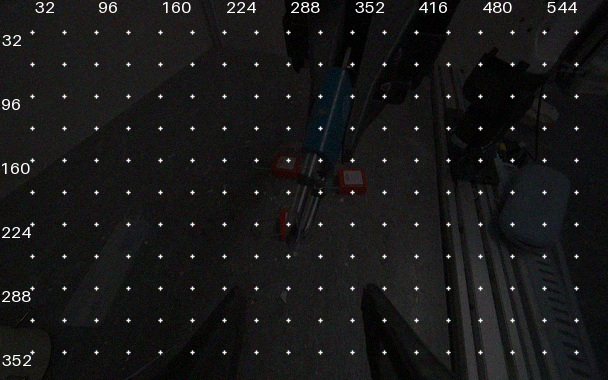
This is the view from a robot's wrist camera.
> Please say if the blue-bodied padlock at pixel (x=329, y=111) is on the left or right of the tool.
right
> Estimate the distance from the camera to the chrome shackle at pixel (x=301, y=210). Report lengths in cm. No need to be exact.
8
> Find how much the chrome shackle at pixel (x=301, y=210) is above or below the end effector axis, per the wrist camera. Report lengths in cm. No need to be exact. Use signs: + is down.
-4
